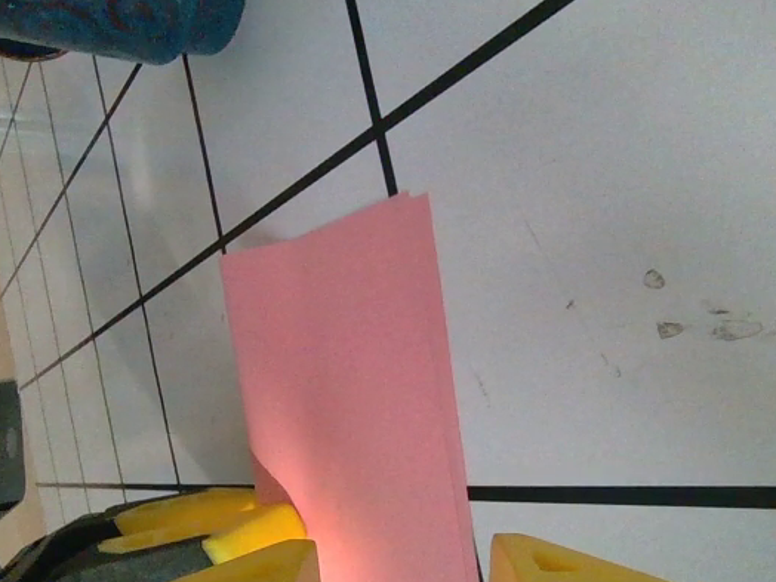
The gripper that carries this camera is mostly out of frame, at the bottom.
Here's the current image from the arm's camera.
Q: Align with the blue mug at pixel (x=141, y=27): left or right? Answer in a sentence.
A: With respect to the fingers, the blue mug at pixel (x=141, y=27) is located on the left.
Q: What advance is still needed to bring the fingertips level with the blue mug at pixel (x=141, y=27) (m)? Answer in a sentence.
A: The approach-axis offset between the TCP and the blue mug at pixel (x=141, y=27) is 0.139 meters.
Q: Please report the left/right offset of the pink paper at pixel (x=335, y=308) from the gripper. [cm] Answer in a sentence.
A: For the fingers to line up with the pink paper at pixel (x=335, y=308), the hand should shift 1.9 centimeters left.
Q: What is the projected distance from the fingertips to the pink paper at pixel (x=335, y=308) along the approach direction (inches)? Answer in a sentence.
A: Only counting the approach direction, the pink paper at pixel (x=335, y=308) is forward of the fingertip plane by 4.0 inches.
